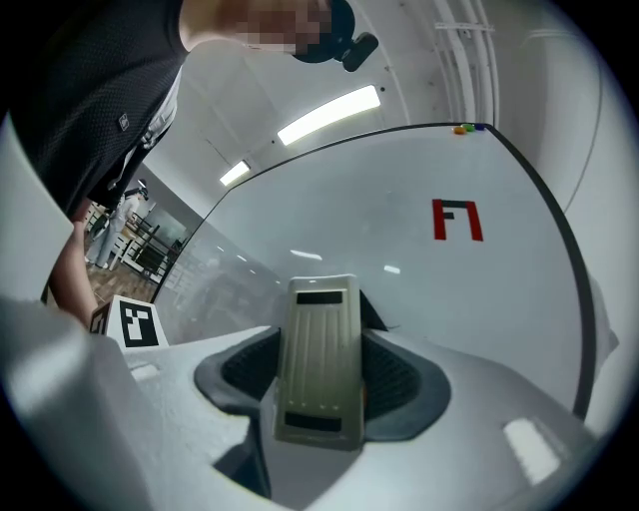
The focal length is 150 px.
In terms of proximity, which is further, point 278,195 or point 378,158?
point 278,195

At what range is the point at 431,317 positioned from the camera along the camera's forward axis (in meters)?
0.087

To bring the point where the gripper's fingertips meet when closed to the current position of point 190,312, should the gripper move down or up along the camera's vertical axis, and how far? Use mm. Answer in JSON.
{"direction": "down", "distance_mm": 72}

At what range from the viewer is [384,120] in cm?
30.2

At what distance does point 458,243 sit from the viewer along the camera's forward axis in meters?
0.101

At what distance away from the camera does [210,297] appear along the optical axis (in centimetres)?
23.3

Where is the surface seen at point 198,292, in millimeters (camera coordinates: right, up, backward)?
(-265, -84, -269)

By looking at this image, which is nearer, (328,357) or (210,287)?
(328,357)

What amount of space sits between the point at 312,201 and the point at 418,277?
18.4cm

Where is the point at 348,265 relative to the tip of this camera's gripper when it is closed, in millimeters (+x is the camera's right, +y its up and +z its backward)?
(34, 42, -35)

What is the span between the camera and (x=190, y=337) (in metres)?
0.207

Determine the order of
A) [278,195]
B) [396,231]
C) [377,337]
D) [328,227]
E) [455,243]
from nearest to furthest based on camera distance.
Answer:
[377,337]
[455,243]
[396,231]
[328,227]
[278,195]

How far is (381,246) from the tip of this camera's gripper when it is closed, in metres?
0.093

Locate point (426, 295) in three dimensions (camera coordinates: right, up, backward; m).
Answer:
(0.079, -0.031, -0.096)

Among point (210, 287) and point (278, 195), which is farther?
point (278, 195)

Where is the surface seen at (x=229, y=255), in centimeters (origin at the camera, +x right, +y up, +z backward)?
(-18.1, -0.4, -27.2)

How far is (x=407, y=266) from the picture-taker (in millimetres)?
114

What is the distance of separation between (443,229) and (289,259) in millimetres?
169

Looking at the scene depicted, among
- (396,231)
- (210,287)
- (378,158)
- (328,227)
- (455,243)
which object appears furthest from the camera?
(210,287)

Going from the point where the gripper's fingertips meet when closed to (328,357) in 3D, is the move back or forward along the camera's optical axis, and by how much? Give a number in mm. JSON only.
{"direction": "back", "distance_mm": 30}

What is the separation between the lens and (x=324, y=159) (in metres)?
0.300

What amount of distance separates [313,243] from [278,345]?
0.394 feet

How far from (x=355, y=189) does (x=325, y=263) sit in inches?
4.57

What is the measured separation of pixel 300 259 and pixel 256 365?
4.82 inches

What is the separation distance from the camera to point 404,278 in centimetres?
11.1

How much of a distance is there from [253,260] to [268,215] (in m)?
0.102

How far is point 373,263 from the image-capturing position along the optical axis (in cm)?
13.0
